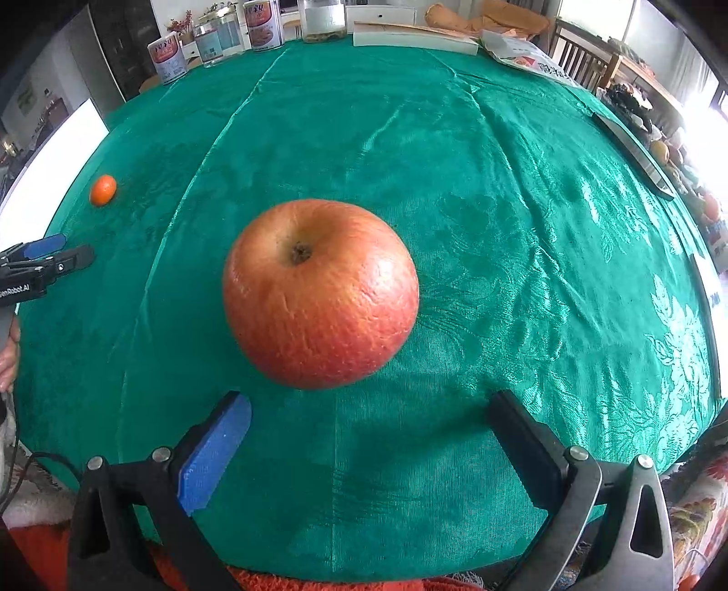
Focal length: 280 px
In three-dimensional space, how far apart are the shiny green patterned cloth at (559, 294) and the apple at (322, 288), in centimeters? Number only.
13.1
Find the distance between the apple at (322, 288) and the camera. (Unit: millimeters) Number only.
69
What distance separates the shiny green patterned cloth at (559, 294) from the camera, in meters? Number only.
0.128
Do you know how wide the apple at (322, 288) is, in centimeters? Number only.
5.9
